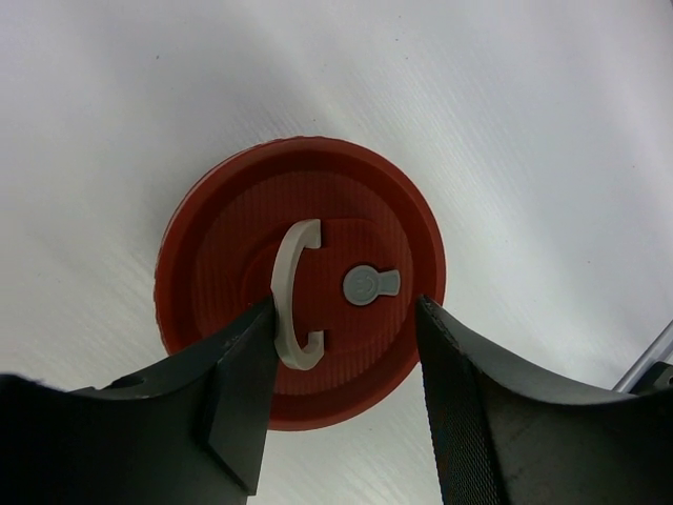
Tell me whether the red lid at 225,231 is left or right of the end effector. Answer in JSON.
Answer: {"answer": "left"}
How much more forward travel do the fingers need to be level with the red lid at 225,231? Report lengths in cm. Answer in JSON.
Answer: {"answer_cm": 2.1}
